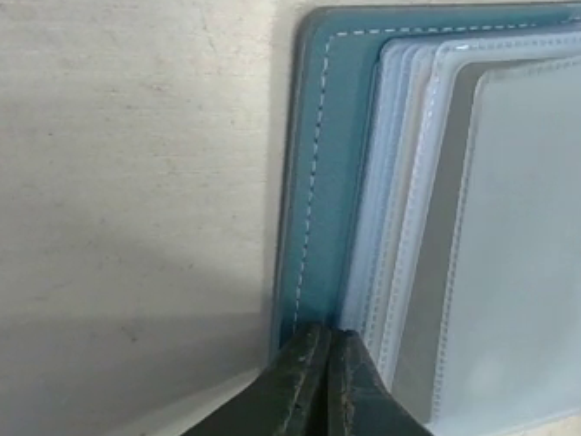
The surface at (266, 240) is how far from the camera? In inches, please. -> approx. 5.4 inches
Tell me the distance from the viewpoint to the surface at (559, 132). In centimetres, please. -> approx. 14.4 centimetres
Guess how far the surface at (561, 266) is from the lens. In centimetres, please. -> approx. 16.2 centimetres
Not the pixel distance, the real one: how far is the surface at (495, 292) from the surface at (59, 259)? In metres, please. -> approx. 0.089 metres
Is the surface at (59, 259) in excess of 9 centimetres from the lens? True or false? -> true
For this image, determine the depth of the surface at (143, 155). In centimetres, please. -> approx. 11.7 centimetres
